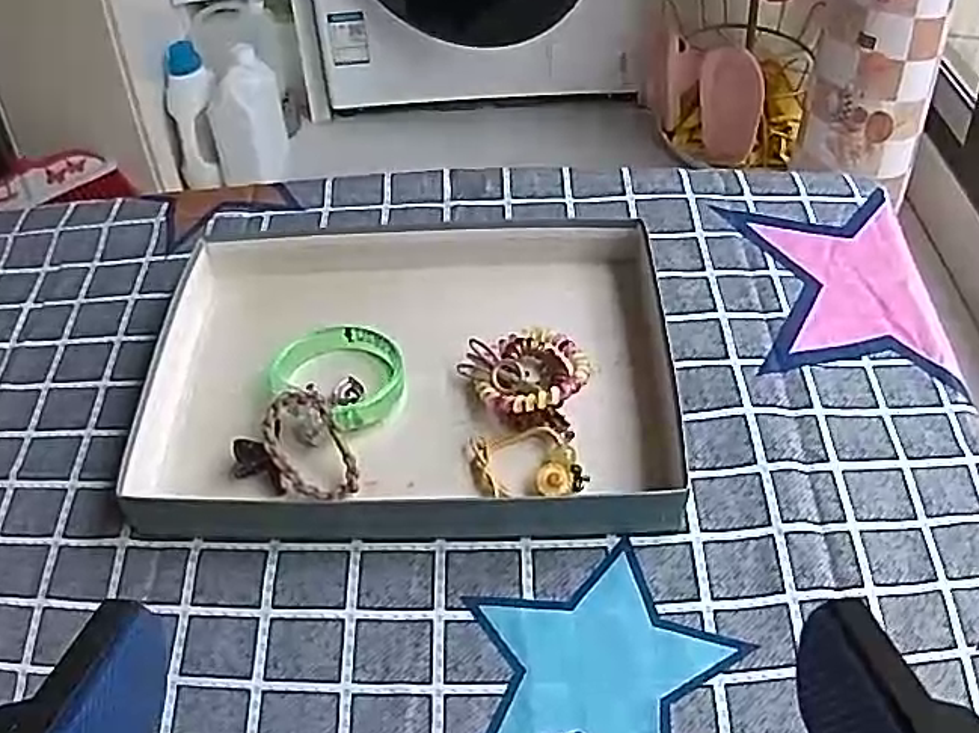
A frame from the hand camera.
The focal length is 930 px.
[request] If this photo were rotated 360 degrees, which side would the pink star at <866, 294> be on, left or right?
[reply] right
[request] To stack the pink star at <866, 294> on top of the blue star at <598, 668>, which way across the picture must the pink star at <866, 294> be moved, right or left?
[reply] left
